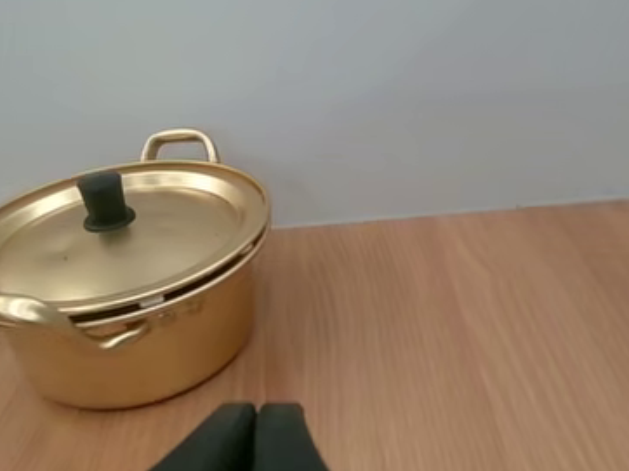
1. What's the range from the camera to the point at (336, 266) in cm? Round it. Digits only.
45
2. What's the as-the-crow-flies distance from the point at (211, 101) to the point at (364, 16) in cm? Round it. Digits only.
12
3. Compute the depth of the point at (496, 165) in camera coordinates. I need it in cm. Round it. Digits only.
48
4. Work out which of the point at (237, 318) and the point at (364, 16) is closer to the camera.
point at (237, 318)
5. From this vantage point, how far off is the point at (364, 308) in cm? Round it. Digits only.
40
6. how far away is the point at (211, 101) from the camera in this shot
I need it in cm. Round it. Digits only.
47
